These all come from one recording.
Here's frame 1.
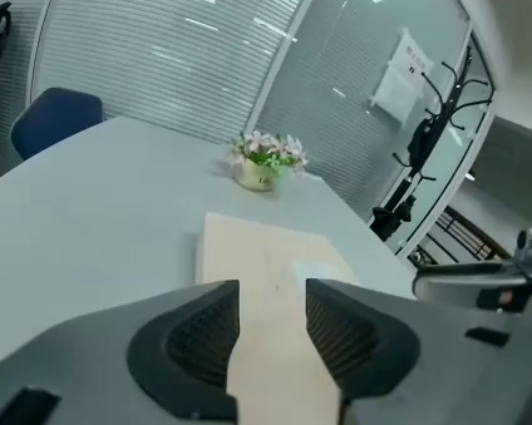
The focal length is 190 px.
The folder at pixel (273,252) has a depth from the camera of 26.5 centimeters.
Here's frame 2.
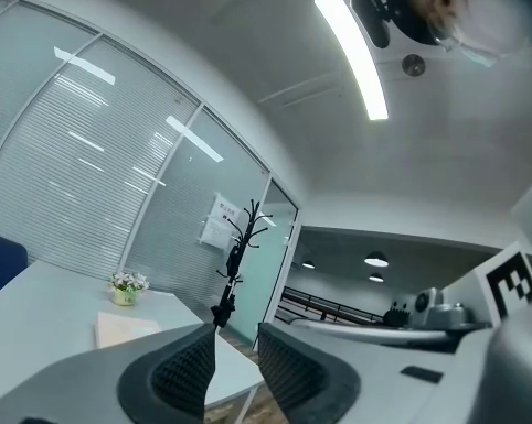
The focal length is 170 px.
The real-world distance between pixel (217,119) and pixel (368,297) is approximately 597.8 centimeters.
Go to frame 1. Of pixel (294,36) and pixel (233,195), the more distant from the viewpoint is pixel (294,36).
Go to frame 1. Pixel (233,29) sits 51.0 centimeters from the camera.
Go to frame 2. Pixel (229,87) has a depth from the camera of 159.7 centimeters.
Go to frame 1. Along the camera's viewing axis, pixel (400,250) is 179.1 centimeters out.
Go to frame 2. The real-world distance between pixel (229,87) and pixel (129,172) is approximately 138.6 centimeters.
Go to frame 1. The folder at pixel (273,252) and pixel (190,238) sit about 14.0 centimeters from each other.
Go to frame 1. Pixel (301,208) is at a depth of 56.5 centimeters.
